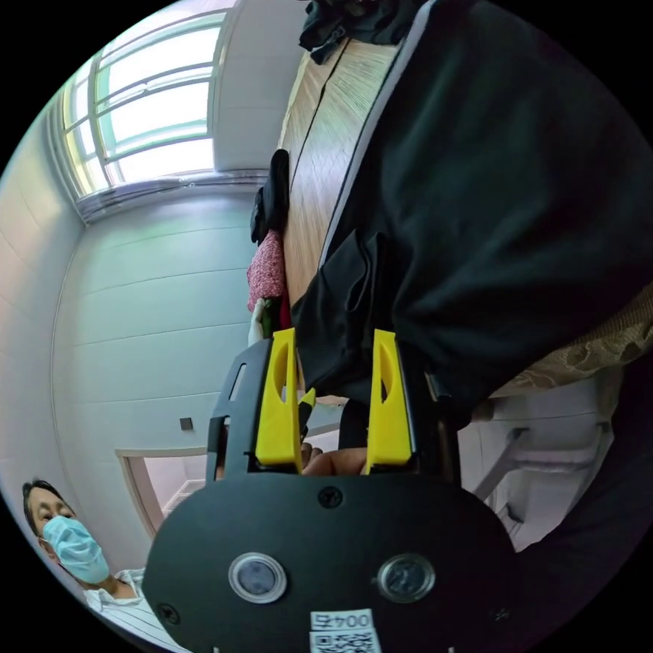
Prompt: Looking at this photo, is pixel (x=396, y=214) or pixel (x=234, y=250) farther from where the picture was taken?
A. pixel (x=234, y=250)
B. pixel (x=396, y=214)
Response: A. pixel (x=234, y=250)

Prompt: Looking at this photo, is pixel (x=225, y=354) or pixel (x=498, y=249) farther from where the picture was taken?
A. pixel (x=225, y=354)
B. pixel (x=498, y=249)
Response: A. pixel (x=225, y=354)

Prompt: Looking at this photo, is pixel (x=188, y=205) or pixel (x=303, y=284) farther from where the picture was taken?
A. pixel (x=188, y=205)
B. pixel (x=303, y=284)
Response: A. pixel (x=188, y=205)

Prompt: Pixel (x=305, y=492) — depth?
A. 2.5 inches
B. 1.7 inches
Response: B. 1.7 inches

